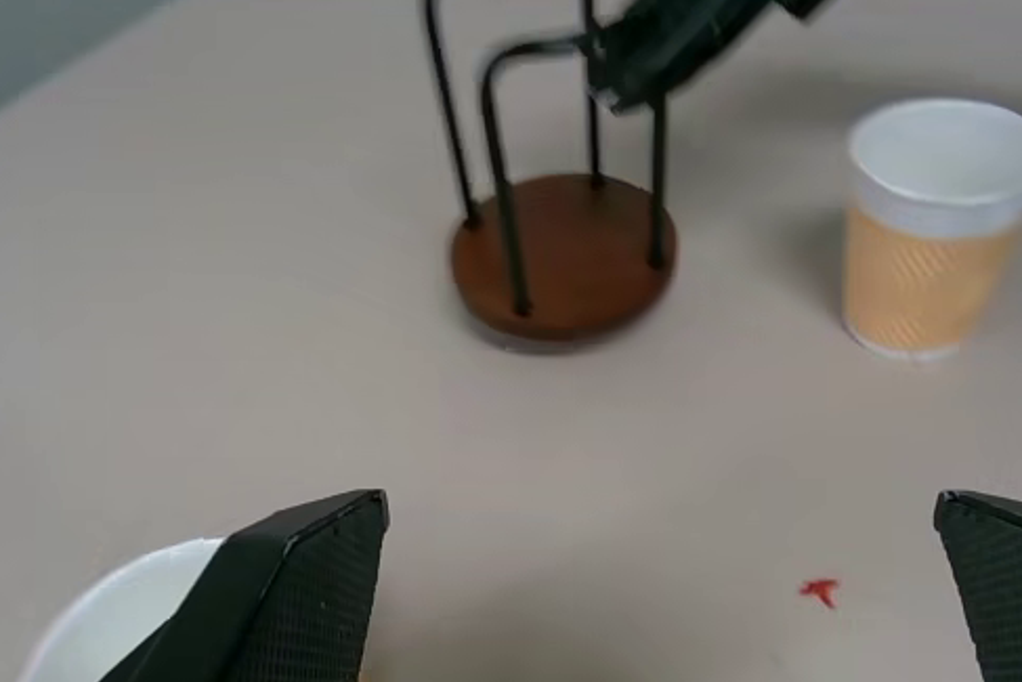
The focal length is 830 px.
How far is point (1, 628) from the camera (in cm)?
31.5
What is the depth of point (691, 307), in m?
0.384
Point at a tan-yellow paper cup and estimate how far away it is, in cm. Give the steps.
Position in the image: (947, 173)
Edges: (942, 355), (953, 101)
Size in the image = sqrt((953 - 942)^2 + (355 - 101)^2) = 254 px
Physical size ≈ 10.0 cm
Depth = focal length * physical size / size in the image = 830 * 10.0 / 254 = 32.7 cm
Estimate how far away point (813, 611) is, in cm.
27.9
